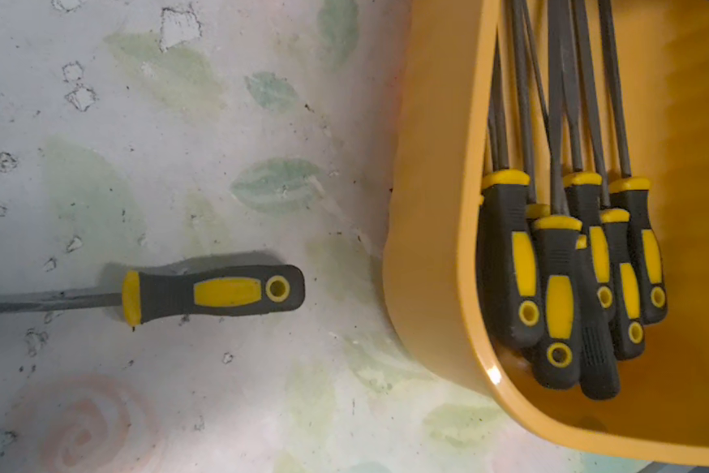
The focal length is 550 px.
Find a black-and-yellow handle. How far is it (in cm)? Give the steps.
Position in the image: (245, 289)
Opposite edges: (122, 298), (304, 290)
Apparent size = √((304 − 122)² + (298 − 290)²) = 182 px
Actual size ≈ 5.9 cm
Distance from the camera = focal length × actual size / apparent size = 550 × 5.9 / 182 = 17.8 cm
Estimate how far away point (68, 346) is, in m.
0.173
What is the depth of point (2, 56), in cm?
17.1
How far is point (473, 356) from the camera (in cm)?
14.5
